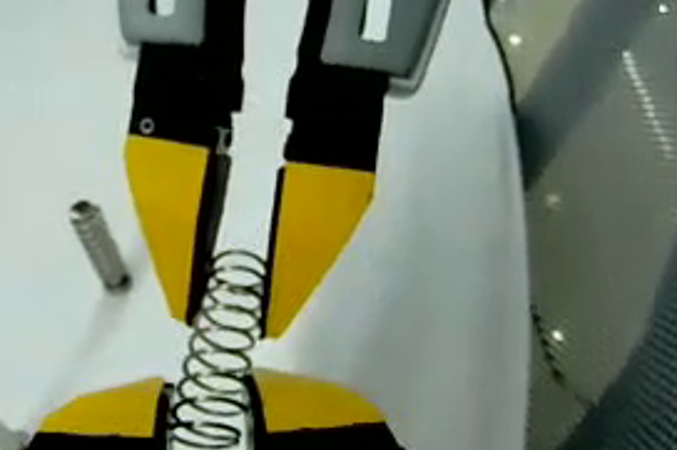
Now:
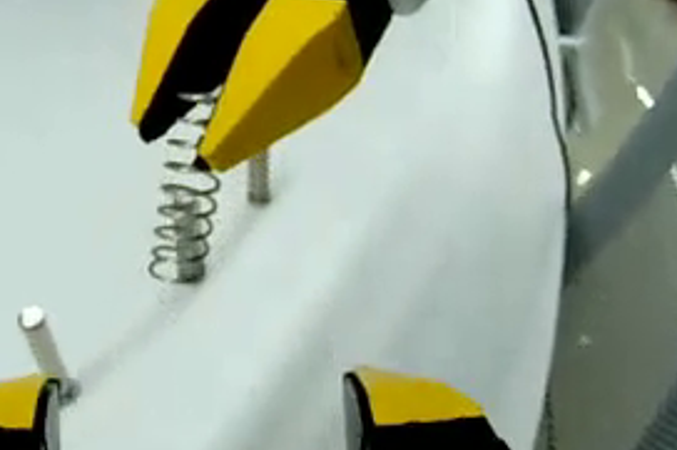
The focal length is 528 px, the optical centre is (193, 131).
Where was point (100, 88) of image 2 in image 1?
[4, 82]
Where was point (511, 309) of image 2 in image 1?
[477, 244]
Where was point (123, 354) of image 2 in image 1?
[74, 389]
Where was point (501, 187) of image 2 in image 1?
[439, 102]
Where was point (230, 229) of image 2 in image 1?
hidden
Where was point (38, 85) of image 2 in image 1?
out of view
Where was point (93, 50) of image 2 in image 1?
out of view
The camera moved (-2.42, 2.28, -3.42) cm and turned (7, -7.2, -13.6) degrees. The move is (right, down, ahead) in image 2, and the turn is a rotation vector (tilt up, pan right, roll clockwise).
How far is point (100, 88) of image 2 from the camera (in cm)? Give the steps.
Match in image 1: (4, 82)
Lens distortion: too large to triangulate
Depth by eye ≈ 56.8 cm
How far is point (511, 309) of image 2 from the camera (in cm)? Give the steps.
Match in image 1: (477, 244)
Lens distortion: too large to triangulate
Depth by eye ≈ 24.7 cm
